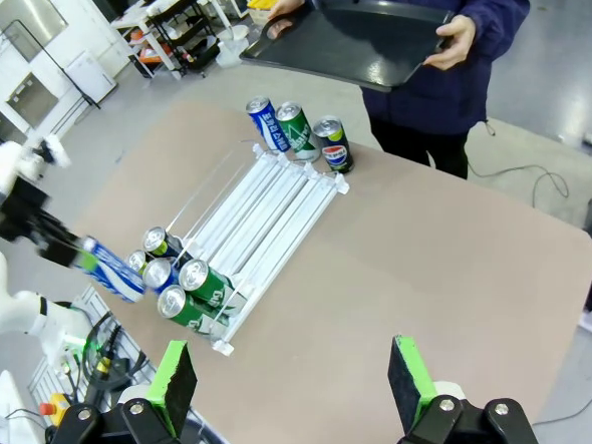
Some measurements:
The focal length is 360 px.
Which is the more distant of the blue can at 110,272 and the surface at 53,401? The surface at 53,401.
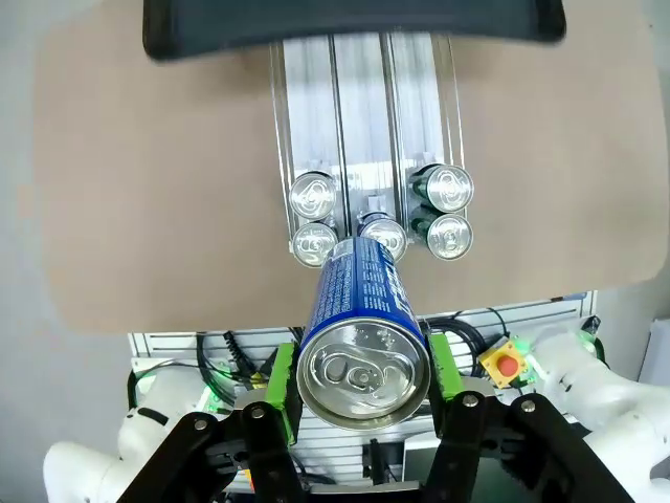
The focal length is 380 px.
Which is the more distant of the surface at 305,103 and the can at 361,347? The surface at 305,103.
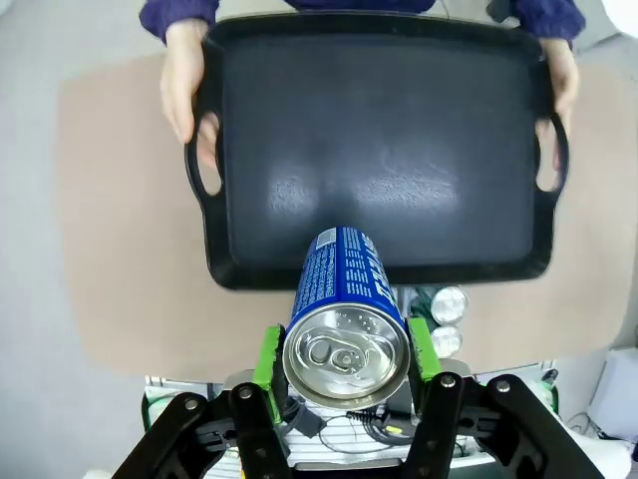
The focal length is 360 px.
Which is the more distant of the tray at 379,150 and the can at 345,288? The tray.
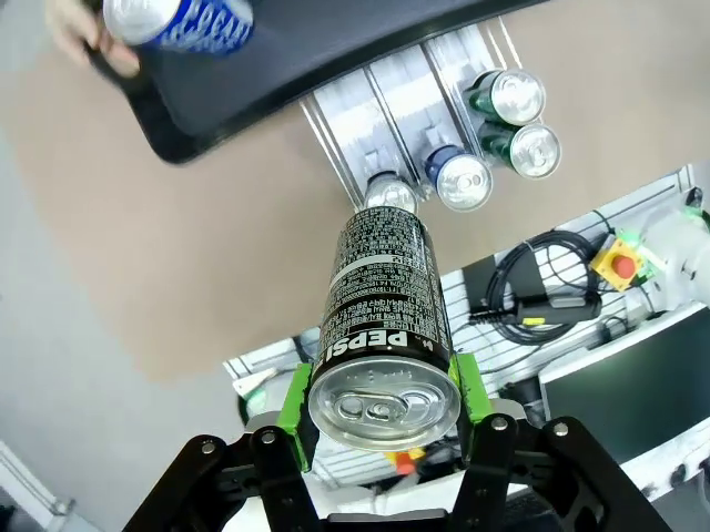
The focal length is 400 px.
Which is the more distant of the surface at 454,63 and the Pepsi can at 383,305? The surface at 454,63.
